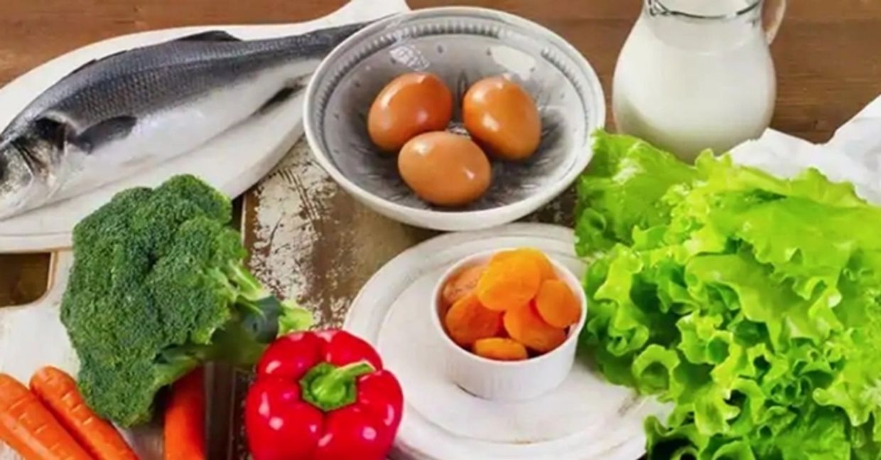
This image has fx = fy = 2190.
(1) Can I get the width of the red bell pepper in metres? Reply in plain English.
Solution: Best guess: 0.09 meters.
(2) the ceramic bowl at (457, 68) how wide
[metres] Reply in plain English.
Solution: Maybe 0.19 meters.
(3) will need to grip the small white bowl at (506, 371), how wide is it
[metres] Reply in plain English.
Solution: Somewhere near 0.09 meters.
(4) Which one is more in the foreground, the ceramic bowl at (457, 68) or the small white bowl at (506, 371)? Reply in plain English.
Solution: The small white bowl is nearer the lens.
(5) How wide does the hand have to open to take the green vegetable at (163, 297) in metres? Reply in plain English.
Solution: About 0.12 meters.
